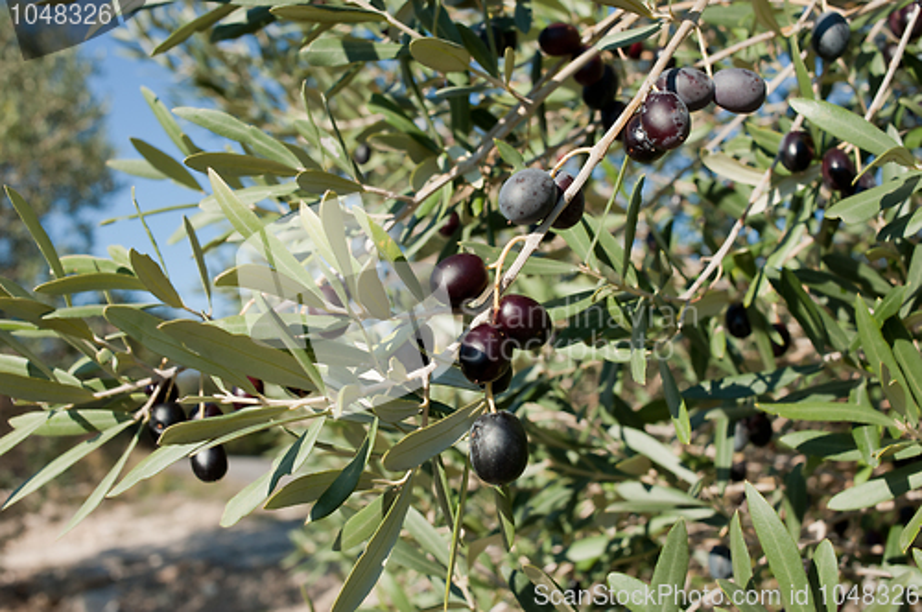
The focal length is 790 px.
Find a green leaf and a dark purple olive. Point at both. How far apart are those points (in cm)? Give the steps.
Green leaf: at (238, 353), depth ≈ 22.1 cm
Dark purple olive: at (498, 448), depth ≈ 22.6 cm
Offset in the image plane ≈ 7.8 cm
Depth offset = 22.6 − 22.1 = 0.5 cm
Total distance = √(offset in the image plane² + depth offset²) = √(7.8² + 0.5²) = 7.8 cm
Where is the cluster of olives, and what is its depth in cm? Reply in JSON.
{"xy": [172, 415], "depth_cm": 29.6}
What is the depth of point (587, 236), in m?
0.297
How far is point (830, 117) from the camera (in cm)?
27.2
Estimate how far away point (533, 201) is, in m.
0.231
